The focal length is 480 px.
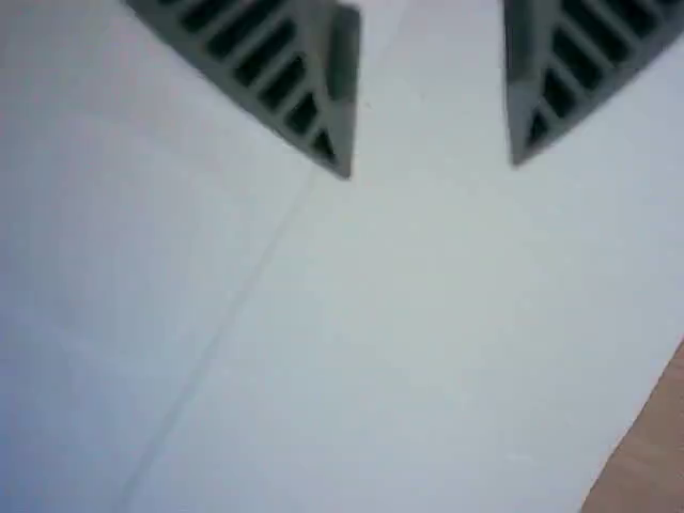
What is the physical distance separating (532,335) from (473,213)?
0.229 feet

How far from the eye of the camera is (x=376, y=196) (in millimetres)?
264

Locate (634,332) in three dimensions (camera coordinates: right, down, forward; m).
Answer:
(0.147, 0.038, 0.243)

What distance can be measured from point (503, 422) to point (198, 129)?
0.219m

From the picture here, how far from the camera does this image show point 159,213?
266 millimetres

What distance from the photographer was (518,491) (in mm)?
232

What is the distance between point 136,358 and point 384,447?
5.38 inches

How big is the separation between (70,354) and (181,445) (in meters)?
0.078

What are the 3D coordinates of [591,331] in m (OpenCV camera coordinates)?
(0.126, 0.038, 0.245)

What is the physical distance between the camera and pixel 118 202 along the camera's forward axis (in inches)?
10.55

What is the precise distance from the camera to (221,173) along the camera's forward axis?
0.264 m

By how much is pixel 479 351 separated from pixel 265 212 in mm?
135

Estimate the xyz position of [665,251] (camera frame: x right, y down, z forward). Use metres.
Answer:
(0.167, -0.003, 0.249)

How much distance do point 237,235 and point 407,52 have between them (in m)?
0.138

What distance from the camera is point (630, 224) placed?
254mm

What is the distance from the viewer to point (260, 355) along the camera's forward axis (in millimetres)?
253

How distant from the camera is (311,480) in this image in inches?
9.48

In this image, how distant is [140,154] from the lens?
0.268 m
